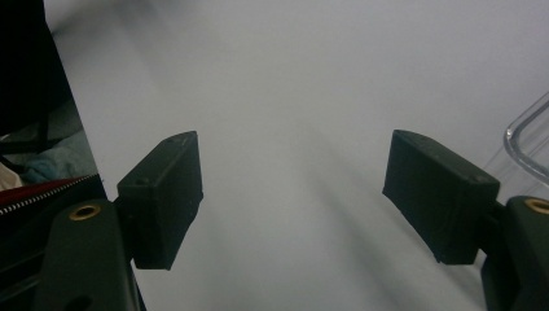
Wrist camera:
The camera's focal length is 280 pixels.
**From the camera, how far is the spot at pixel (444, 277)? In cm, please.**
Looks like 13 cm.

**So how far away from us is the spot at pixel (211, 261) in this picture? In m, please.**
The depth is 0.16 m.

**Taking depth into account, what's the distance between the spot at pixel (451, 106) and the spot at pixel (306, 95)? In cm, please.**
Looks like 9 cm.

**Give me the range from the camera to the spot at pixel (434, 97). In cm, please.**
Looks like 17 cm.

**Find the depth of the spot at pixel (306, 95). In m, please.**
Roughly 0.20 m from the viewpoint.

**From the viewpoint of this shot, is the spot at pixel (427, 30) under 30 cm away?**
Yes.

